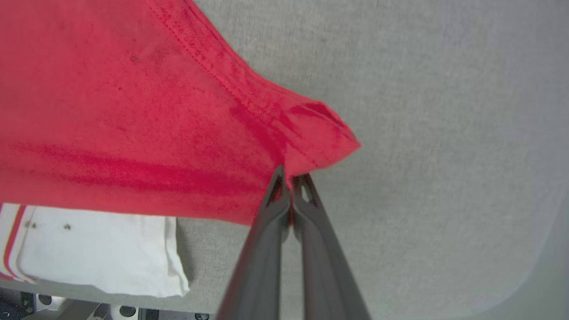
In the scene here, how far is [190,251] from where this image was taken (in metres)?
0.173

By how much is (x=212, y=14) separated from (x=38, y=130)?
0.431 ft

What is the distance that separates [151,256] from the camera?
0.161 m

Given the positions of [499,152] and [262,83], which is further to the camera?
[499,152]

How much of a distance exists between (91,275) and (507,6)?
14.27 inches

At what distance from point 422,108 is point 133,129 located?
0.641ft

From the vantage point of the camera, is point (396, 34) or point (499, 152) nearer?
point (396, 34)

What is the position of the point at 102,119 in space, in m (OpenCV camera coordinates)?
(-0.114, -0.025, 0.146)

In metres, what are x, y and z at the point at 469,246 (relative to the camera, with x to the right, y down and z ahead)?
(0.161, 0.075, 0.197)

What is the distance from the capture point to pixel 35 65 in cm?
13.4

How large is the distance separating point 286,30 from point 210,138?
82mm

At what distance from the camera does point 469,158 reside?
0.177 metres

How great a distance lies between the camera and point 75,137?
0.482ft

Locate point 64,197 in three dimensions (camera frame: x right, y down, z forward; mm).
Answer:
(-146, 25, 153)

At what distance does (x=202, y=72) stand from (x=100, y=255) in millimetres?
146

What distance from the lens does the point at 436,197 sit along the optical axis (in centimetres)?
18.2

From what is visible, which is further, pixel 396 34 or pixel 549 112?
pixel 549 112

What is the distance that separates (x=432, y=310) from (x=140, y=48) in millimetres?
310

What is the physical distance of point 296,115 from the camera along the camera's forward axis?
0.147 metres

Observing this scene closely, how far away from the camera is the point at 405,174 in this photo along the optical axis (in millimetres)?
174

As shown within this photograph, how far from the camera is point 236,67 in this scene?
0.466 ft
